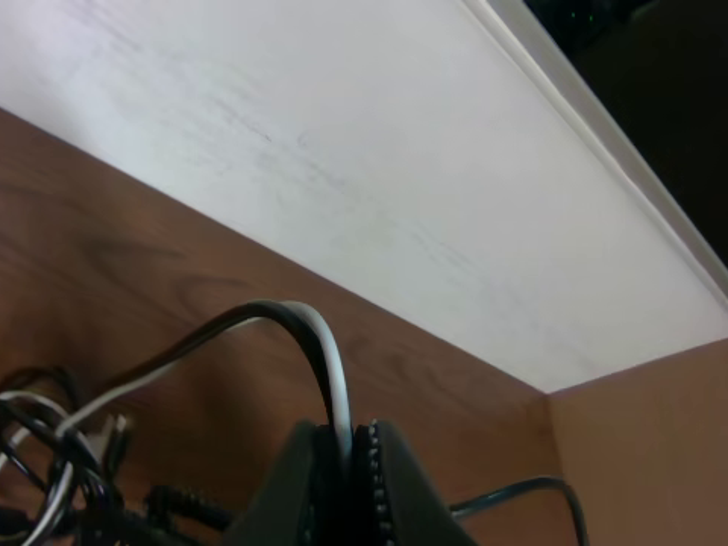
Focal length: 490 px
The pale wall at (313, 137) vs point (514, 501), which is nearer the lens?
The pale wall at (313, 137) is in front.
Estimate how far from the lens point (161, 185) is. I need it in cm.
53.0 centimetres or so.
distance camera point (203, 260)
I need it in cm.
The camera is 54.1 centimetres from point (203, 260).
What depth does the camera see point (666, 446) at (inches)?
Looks like 32.7 inches.
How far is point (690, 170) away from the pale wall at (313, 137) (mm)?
My estimate is 565 millimetres.
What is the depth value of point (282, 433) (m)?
It's about 0.518 metres away.
